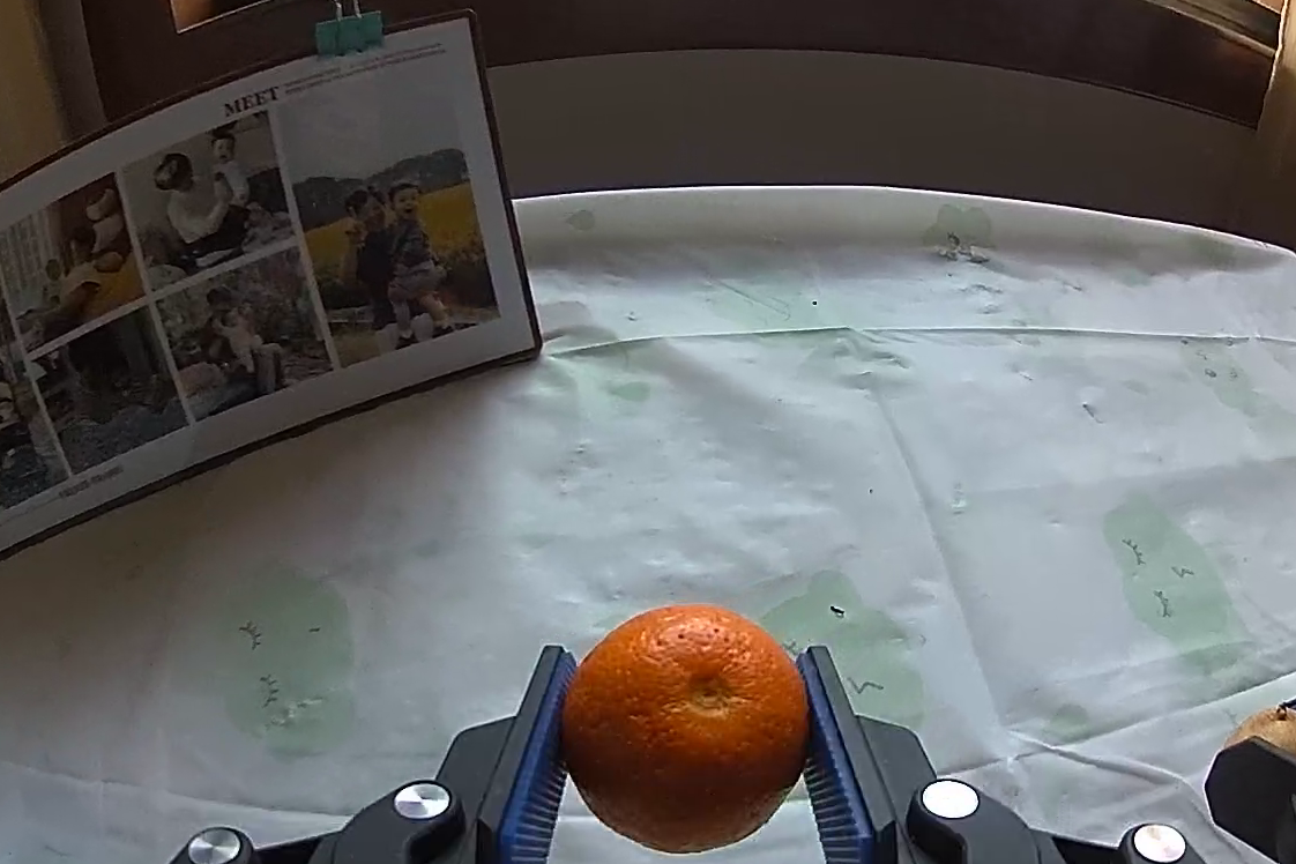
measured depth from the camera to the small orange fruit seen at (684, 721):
9 centimeters
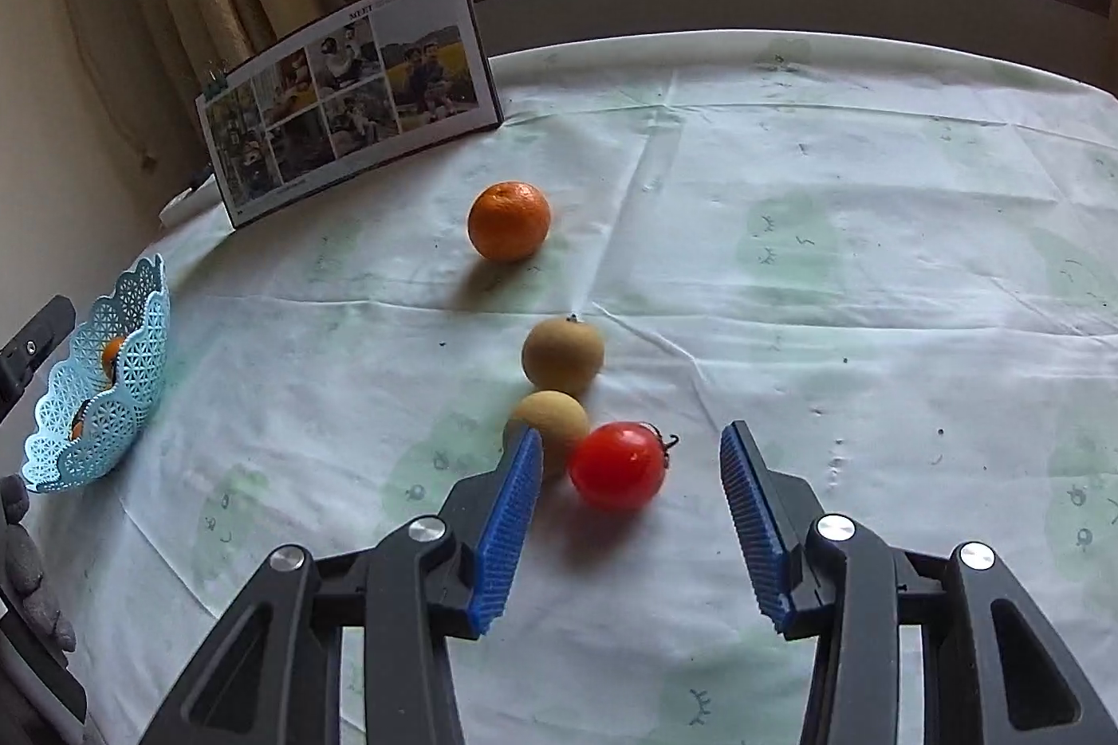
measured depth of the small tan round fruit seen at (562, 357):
16 centimeters
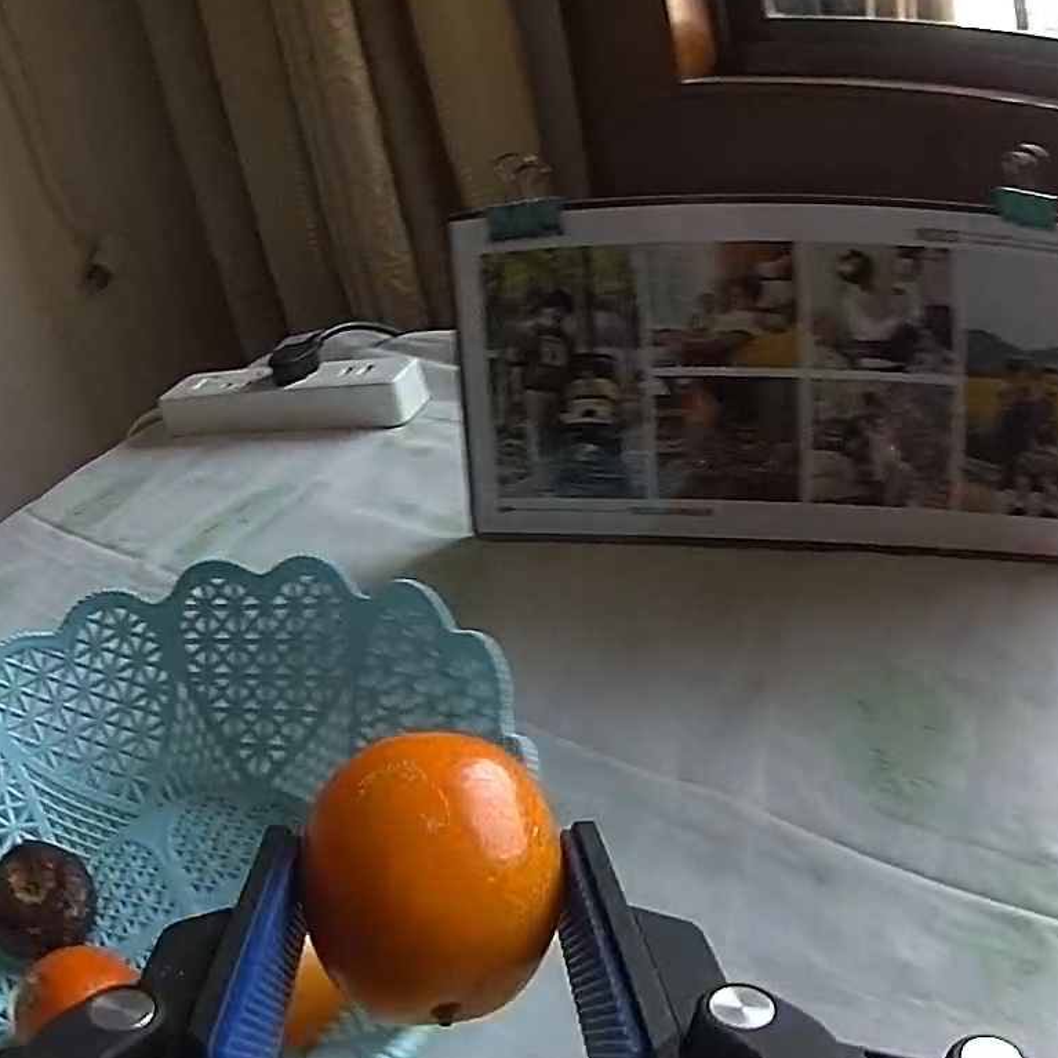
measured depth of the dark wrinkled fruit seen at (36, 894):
23 centimeters
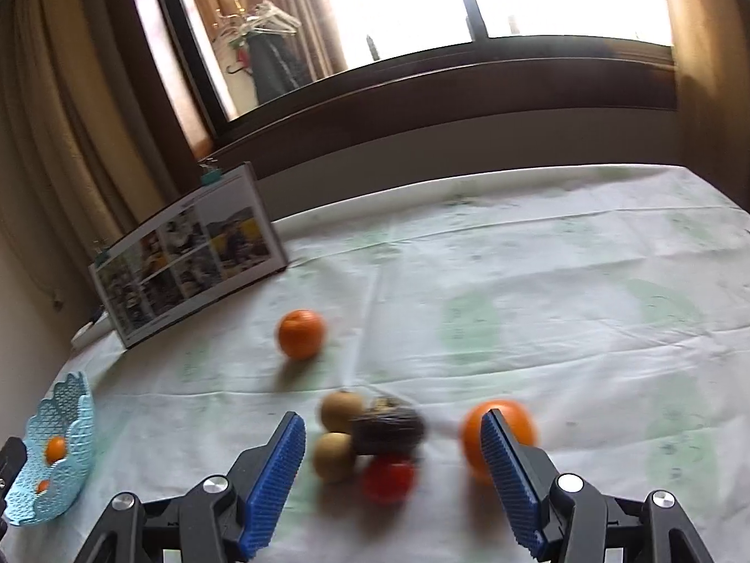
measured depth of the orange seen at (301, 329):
25 centimeters
